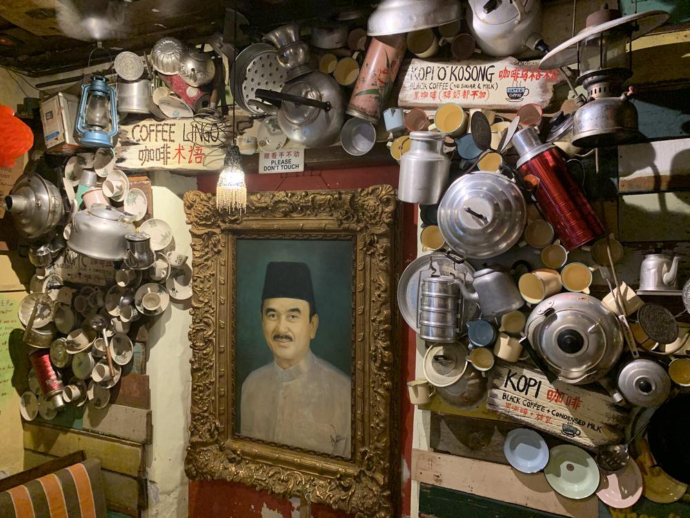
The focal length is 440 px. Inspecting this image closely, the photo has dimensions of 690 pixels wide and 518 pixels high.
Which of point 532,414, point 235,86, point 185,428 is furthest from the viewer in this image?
point 185,428

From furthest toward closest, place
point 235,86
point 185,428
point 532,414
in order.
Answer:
point 185,428 → point 235,86 → point 532,414

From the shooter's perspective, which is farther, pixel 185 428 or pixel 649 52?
pixel 185 428

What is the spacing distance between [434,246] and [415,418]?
0.73 m

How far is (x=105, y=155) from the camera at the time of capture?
2.54 m

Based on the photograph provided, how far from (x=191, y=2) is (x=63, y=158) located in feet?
4.31

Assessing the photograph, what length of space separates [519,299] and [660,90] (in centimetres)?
85

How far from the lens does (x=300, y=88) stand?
1.94 m

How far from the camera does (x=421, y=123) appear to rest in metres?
1.80

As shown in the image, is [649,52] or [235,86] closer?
[649,52]

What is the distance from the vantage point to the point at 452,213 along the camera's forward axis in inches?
64.5

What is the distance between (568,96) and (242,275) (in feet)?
5.50

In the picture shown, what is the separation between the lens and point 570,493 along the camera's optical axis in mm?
1620

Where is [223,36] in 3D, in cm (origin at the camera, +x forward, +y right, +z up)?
(205, -56, 102)

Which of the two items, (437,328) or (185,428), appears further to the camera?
(185,428)

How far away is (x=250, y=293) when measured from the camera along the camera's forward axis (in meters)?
2.33

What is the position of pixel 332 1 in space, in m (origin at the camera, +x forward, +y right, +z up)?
(1.90, -0.05, 1.10)

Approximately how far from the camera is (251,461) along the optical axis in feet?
7.45

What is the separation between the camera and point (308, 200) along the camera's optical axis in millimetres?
2109

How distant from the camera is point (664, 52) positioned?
1504 mm

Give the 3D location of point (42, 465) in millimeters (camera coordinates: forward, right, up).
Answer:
(2307, -1569, -1068)

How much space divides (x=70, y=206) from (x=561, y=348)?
262cm

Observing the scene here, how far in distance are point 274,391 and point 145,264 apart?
0.93 meters
